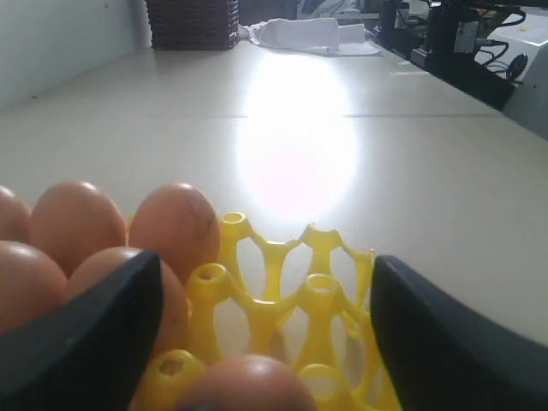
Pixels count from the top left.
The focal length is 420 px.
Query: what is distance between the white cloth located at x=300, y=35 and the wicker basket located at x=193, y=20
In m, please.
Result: 0.302 metres
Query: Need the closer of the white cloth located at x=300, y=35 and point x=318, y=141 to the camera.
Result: point x=318, y=141
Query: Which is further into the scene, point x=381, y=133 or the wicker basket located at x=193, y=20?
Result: the wicker basket located at x=193, y=20
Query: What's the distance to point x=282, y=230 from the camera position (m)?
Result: 0.332 metres
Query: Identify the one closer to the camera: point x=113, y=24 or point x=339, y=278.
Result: point x=339, y=278
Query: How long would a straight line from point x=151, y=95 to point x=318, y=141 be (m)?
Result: 0.363 metres
